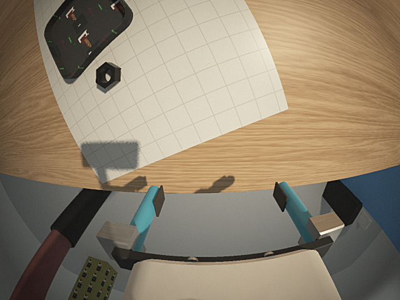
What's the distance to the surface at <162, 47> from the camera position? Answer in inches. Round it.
5
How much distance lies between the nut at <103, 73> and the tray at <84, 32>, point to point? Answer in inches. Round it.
3
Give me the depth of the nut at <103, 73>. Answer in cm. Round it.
14
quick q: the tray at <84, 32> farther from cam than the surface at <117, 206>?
no
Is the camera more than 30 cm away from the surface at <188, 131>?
no
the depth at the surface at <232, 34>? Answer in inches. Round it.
5
